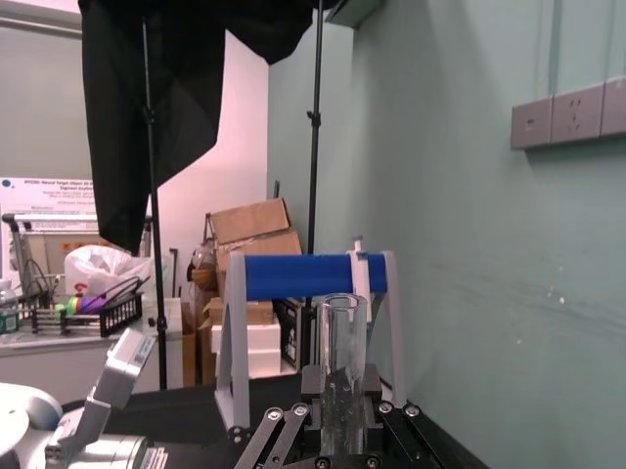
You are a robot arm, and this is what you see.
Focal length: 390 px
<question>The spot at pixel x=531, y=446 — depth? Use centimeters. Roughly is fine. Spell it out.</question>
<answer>seventy-nine centimetres</answer>
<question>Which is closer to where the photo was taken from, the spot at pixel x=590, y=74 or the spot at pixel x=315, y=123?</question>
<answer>the spot at pixel x=590, y=74</answer>
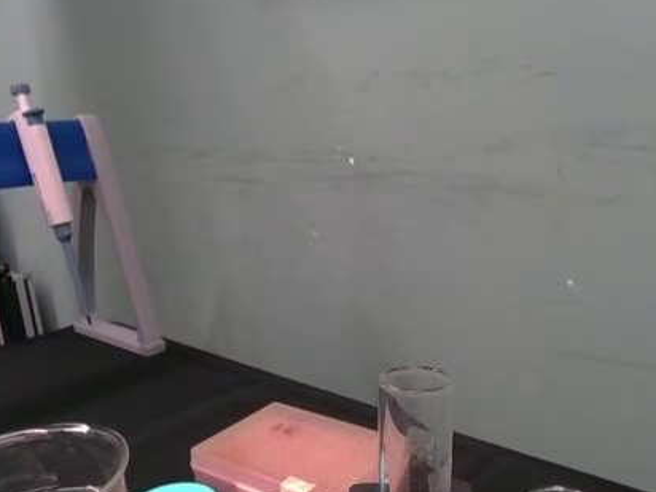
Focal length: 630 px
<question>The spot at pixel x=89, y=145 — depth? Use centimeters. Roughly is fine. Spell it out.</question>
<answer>seventy-three centimetres</answer>
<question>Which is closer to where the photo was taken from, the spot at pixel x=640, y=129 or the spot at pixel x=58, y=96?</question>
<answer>the spot at pixel x=640, y=129</answer>
